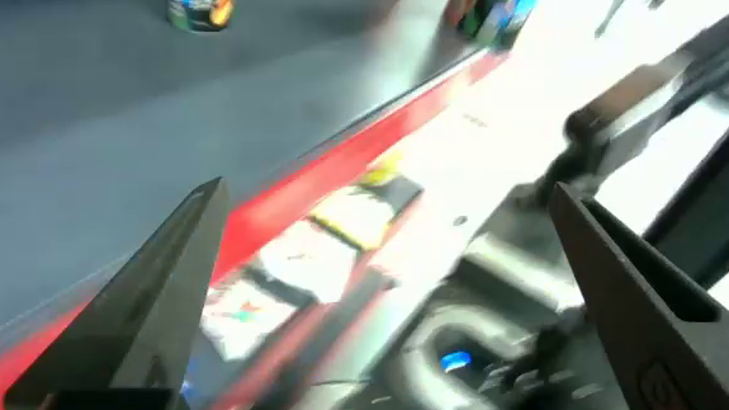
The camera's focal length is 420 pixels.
What's the camera's distance to pixel (100, 208)? (Unit: centimeters)
=> roughly 25.1 centimeters
pixel (292, 171) further than 56 centimeters from cam
=> nope
Quick one: depth of pixel (98, 246)? (Unit: centimeters)
=> roughly 23.4 centimeters
